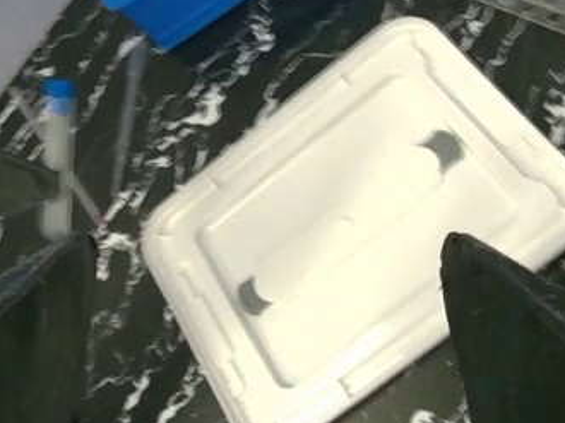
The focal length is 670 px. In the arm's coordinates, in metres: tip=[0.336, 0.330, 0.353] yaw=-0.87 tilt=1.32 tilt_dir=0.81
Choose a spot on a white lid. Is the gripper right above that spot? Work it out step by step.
White lid: pixel (293, 259)
Spot straight below the gripper: (483, 393)
Gap right in the picture ≈ -0.126 m
Gap up in the picture ≈ 0.101 m
Picture right, in the arm's axes = (cos(yaw), sin(yaw)) = (cos(-0.87), sin(-0.87)) = (0.645, -0.764)
Picture up, in the arm's axes = (-sin(yaw), cos(yaw)) = (0.764, 0.645)
Move = gap right × picture right + gap up × picture up = -0.126 × (0.645, -0.764) + 0.101 × (0.764, 0.645) = (-0.004, 0.161) m
Goal = tip + move = (0.336, 0.330) + (-0.004, 0.161) = (0.332, 0.491) m
Distance to move = √((-0.004)² + 0.161²) = 0.161 m
Lined up (within 0.02 m)? 0.161 ≥ 0.02, so no
